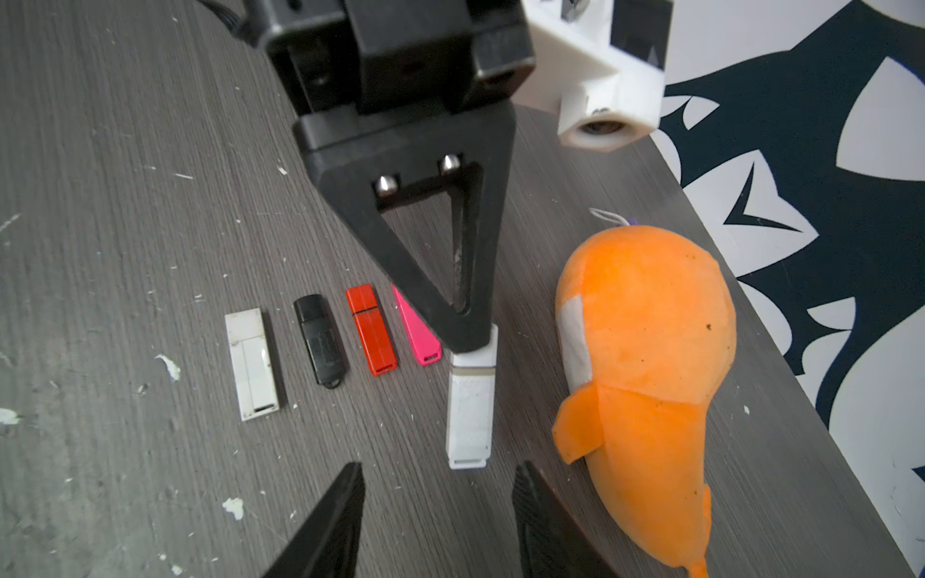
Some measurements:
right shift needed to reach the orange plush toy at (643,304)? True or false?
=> true
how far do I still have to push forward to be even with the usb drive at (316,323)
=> 10.4 centimetres
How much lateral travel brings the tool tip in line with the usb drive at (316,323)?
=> left by 8.0 centimetres
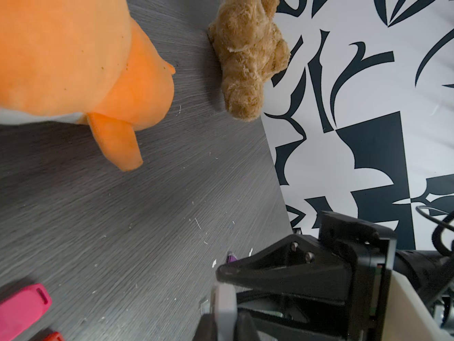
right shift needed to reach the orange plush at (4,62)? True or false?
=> false
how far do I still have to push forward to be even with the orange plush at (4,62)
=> 2.8 centimetres
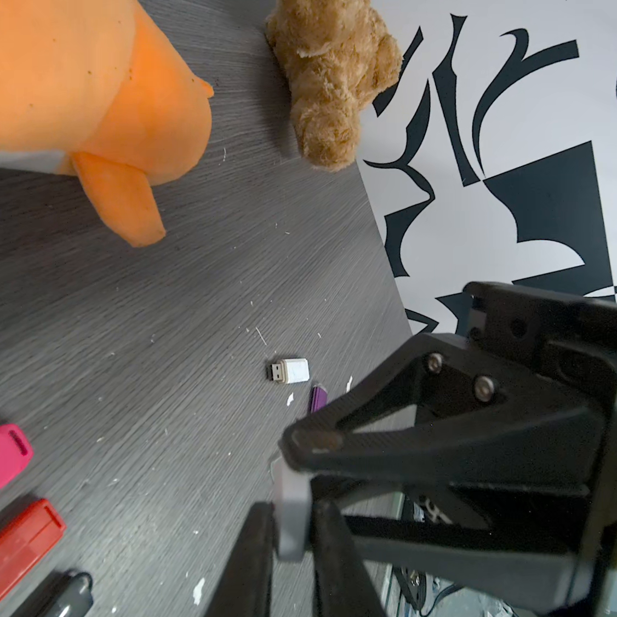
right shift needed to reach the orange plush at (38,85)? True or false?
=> false
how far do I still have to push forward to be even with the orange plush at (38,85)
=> 5.6 centimetres
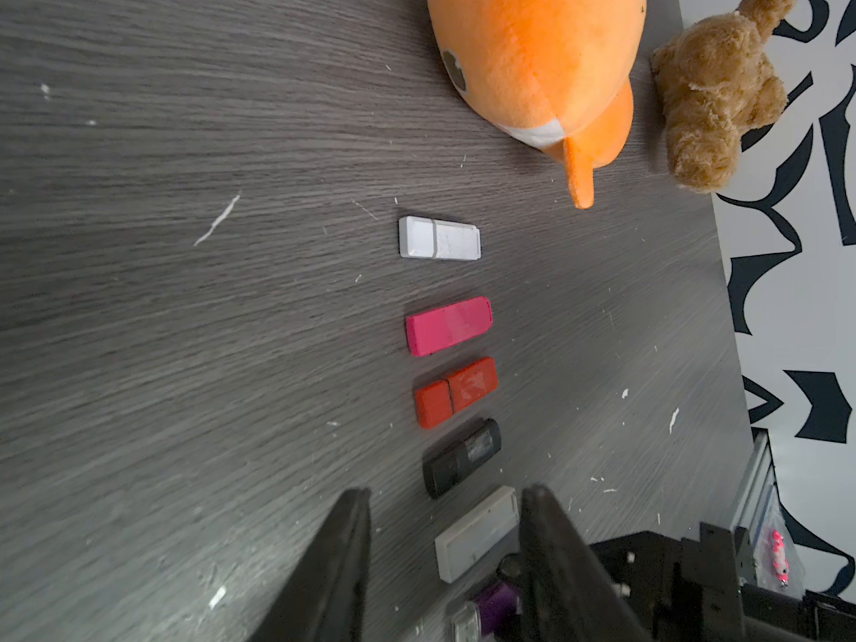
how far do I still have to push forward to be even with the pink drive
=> 12.6 centimetres
